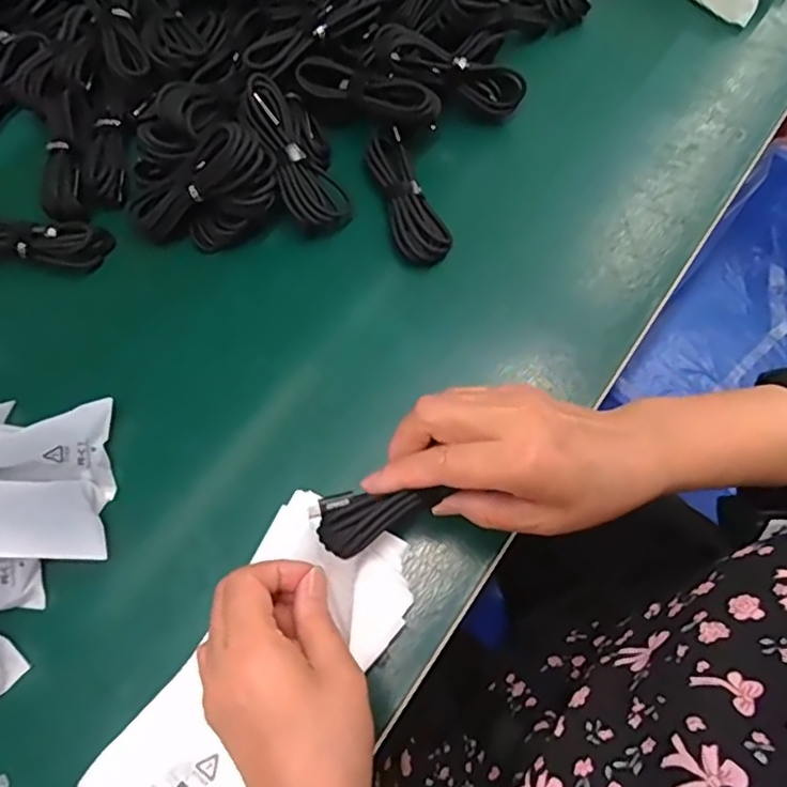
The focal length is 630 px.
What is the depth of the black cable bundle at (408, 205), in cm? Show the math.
Edges: (372, 136), (436, 264)
Physical span: about 10.4 cm
Span in pixels = sqrt((436 - 372)^2 + (264 - 136)^2) = 143 px
Depth = focal length * physical span / span in pixels = 630 * 10.4 / 143 = 45.8 cm
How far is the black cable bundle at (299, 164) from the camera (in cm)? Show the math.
Edges: (246, 81), (339, 228)
Physical span: about 12.3 cm
Span in pixels = sqrt((339 - 246)^2 + (228 - 81)^2) = 174 px
Depth = focal length * physical span / span in pixels = 630 * 12.3 / 174 = 44.5 cm
